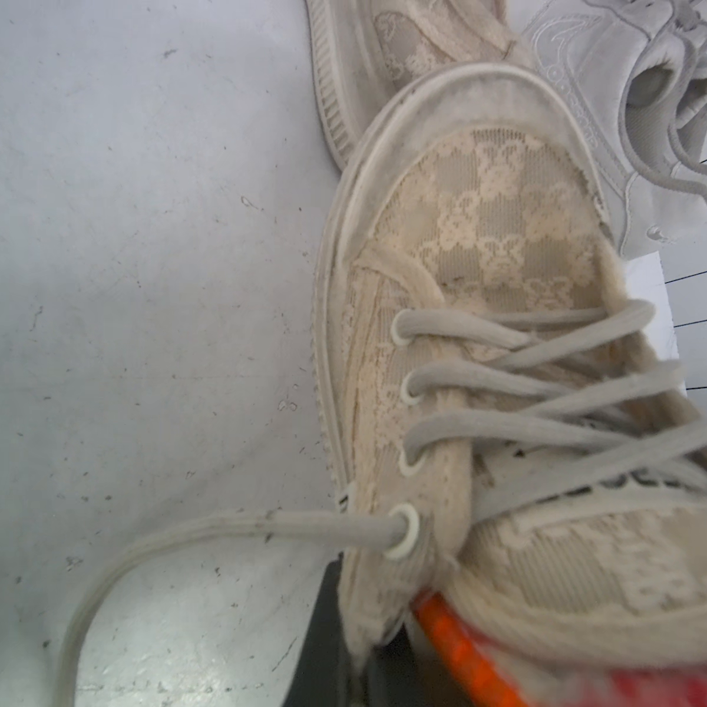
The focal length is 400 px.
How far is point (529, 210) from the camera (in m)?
0.107
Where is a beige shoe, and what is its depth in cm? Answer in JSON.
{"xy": [512, 425], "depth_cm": 7.3}
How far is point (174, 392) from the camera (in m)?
0.141
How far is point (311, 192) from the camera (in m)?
0.188
